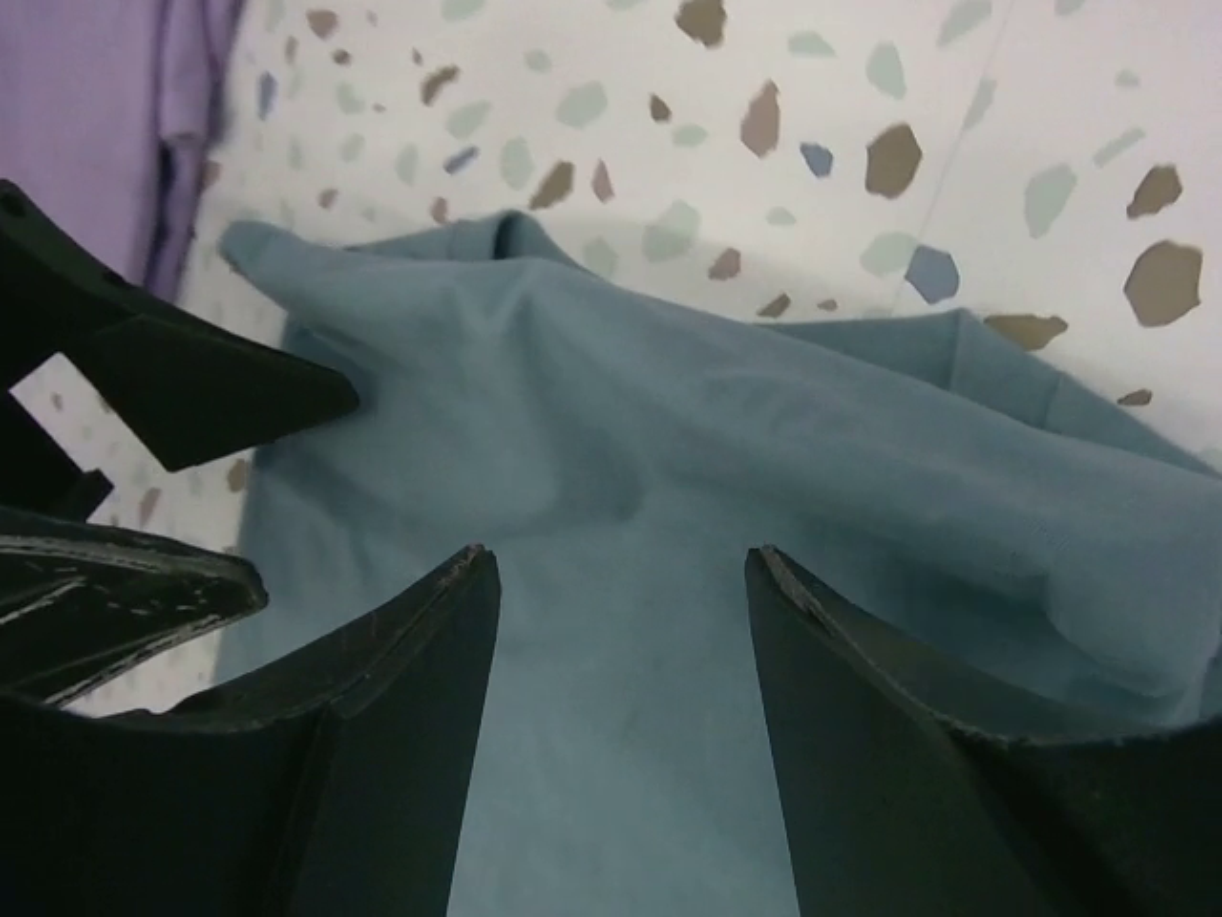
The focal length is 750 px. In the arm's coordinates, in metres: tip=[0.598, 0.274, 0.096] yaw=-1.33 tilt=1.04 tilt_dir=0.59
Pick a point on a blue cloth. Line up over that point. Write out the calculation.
Blue cloth: pixel (569, 421)
Going straight down, the gripper lands at: (734, 550)
Gap right in the image ≈ -0.042 m
Gap up in the image ≈ 0.035 m
Image right, in the arm's axes = (cos(yaw), sin(yaw)) = (cos(-1.33), sin(-1.33)) = (0.238, -0.971)
Image up, in the arm's axes = (-sin(yaw), cos(yaw)) = (0.971, 0.238)
Move = gap right * image right + gap up * image up = -0.042 * (0.238, -0.971) + 0.035 * (0.971, 0.238) = (0.024, 0.049) m
Goal = tip + move = (0.598, 0.274) + (0.024, 0.049) = (0.622, 0.323) m
Length of the move = sqrt(0.024^2 + 0.049^2) = 0.055 m
Lined up already (within 0.02 m)? 0.055 >= 0.02, so no
